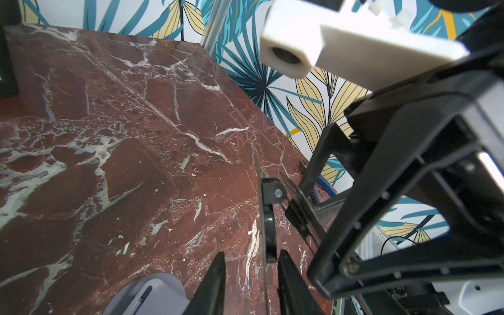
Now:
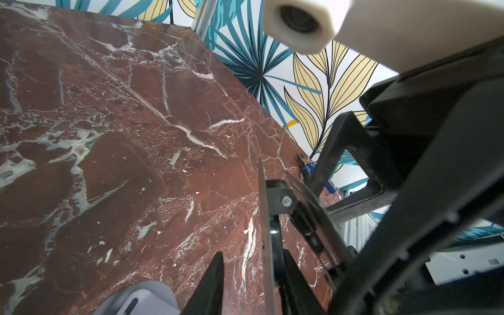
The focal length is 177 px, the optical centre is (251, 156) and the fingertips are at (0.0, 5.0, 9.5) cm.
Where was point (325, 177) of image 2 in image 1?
[314, 177]
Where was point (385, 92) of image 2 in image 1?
[359, 107]
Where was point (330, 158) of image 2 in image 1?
[318, 161]
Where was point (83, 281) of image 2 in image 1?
[105, 269]
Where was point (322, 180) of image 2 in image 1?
[312, 181]
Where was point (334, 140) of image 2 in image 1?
[321, 146]
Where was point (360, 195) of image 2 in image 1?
[344, 194]
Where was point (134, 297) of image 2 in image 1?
[149, 285]
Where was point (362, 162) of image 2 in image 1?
[346, 165]
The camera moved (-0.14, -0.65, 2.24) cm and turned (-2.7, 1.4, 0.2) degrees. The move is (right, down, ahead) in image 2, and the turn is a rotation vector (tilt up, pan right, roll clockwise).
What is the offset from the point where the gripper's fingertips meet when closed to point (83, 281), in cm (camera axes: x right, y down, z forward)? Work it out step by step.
Match in image 1: (105, 269)
Lens distortion: small
Corrected for the turn = (105, 269) rotated by (2.7, -1.4, -0.2) degrees = (102, 260)
Disparity in y = 260 - 281 = -21 px
Pixels from centre = 260 - 156 = 104 px
Depth = (focal length * move down - pixels from centre * move ahead) / disparity = (177 * (-0.65) - 104 * 2.24) / (-21) = (-115.05 - 232.96) / (-21) = -348.01 / (-21) = 16.6 cm
Right of the camera: about -15.8 cm
Down from the camera: about 10.9 cm
Offset = (right, down, depth) - fingertips = (-15.8, 10.9, 16.6) - (0.0, 5.0, 9.5) = (-15.8, 5.9, 7.1) cm
Between the fingers? no
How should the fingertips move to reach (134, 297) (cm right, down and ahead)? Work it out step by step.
Match in image 1: (149, 285)
Lens distortion: small
Corrected for the turn = (149, 285) rotated by (2.7, -1.4, -0.2) degrees = (147, 275)
Disparity in y = 275 - 297 = -22 px
Pixels from centre = 275 - 156 = 119 px
Depth = (focal length * move down - pixels from centre * move ahead) / disparity = (177 * (-0.65) - 119 * 2.24) / (-22) = (-115.05 - 266.56) / (-22) = -381.61 / (-22) = 17.3 cm
Right of the camera: about -11.4 cm
Down from the camera: about 12.8 cm
Offset = (right, down, depth) - fingertips = (-11.4, 12.8, 17.3) - (0.0, 5.0, 9.5) = (-11.4, 7.8, 7.8) cm
Between the fingers? no
